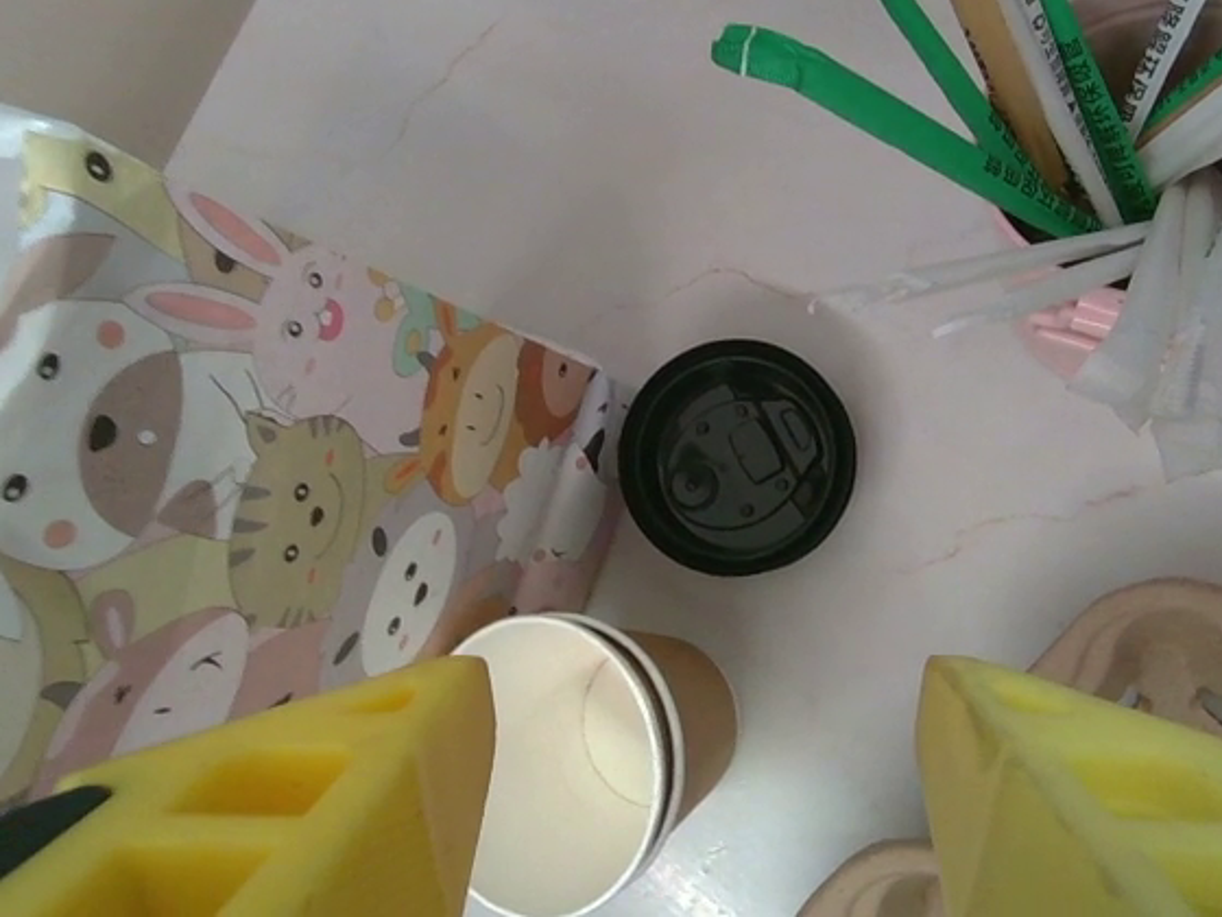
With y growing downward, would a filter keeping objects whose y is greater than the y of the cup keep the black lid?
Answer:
No
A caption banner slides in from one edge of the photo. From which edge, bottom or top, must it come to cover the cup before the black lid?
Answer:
Bottom
